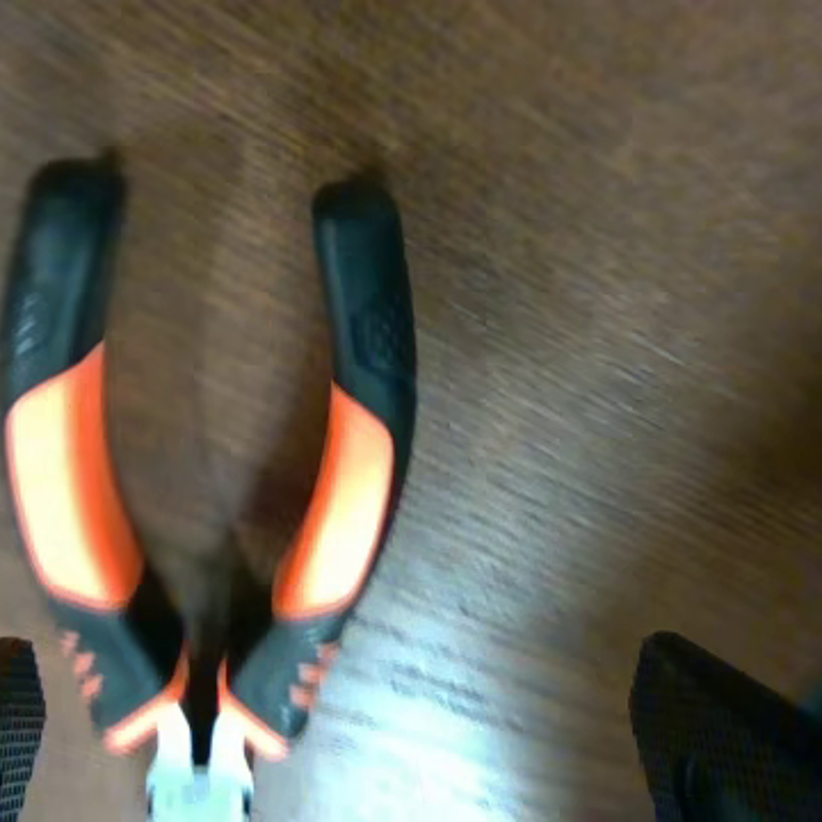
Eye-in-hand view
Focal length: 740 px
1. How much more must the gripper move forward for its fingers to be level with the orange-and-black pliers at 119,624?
0.6 inches
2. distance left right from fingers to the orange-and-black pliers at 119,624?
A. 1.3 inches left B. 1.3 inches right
A
